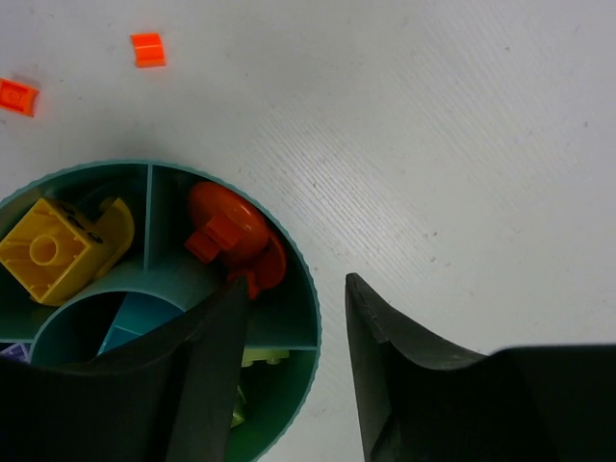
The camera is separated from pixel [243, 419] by 19.0 centimetres.
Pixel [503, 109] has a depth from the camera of 26.9 centimetres.
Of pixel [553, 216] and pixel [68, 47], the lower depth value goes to pixel [68, 47].
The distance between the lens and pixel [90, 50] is 21.9 centimetres.
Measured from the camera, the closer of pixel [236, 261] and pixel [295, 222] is pixel [236, 261].
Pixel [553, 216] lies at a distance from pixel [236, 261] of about 24.6 centimetres.
